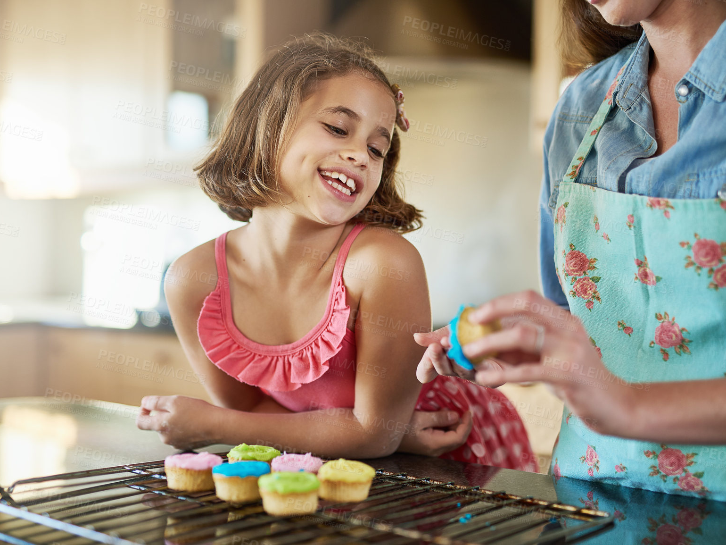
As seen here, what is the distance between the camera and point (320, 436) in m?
1.04

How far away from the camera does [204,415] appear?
1.05 meters

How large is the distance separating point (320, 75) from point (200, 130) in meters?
2.29

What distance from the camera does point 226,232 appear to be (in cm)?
125

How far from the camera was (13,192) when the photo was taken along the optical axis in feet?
13.3

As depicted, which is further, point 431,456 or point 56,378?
point 56,378

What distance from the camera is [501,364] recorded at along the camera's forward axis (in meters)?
0.72

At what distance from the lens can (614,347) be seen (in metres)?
0.94

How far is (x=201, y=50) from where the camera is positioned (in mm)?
3199

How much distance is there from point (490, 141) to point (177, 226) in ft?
6.00

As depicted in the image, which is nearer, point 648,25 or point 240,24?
point 648,25

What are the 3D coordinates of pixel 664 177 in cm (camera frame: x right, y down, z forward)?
(39, -12, 89)

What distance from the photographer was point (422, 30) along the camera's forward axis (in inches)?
116

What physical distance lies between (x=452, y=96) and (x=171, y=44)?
4.39 feet

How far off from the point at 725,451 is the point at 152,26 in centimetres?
314

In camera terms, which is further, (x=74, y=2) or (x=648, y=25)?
(x=74, y=2)

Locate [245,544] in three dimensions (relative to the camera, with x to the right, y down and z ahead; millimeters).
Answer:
(-102, 236, 603)

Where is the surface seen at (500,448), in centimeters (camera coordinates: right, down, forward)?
(26, 33, 130)

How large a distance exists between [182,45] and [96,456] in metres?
2.64

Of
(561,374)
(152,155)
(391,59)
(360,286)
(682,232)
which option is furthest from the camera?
(152,155)

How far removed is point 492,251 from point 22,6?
3.03m

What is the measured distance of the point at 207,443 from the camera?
3.48ft

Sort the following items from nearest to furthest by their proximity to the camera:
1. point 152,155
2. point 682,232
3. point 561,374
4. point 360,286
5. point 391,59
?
point 561,374
point 682,232
point 360,286
point 391,59
point 152,155
